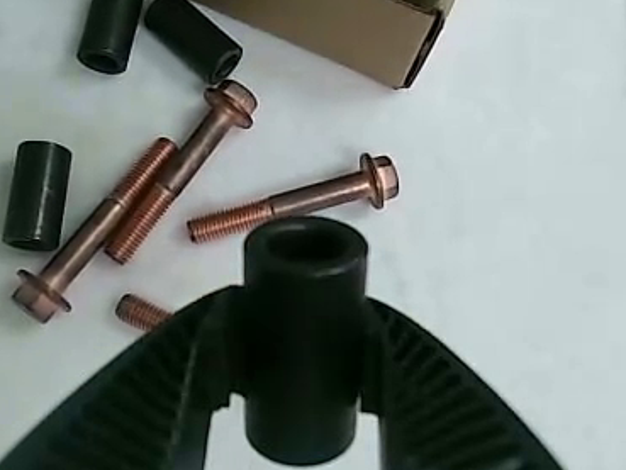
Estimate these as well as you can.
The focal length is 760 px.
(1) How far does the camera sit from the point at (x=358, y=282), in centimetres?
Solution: 13.3 cm
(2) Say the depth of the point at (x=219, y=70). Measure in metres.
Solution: 0.277 m
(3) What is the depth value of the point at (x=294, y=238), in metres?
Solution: 0.139 m
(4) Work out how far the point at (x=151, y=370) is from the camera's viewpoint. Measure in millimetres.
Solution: 116 mm
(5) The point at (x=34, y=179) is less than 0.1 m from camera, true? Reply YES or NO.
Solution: NO
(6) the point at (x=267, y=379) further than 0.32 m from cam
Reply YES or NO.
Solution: NO
